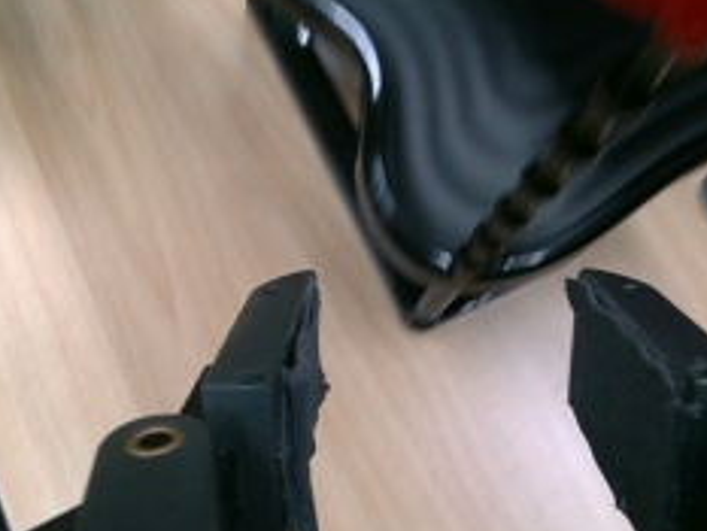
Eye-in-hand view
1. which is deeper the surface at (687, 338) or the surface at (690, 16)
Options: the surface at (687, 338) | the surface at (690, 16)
the surface at (690, 16)
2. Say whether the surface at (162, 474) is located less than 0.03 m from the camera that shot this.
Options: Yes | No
No
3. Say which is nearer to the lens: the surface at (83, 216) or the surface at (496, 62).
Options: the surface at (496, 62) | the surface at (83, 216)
the surface at (496, 62)
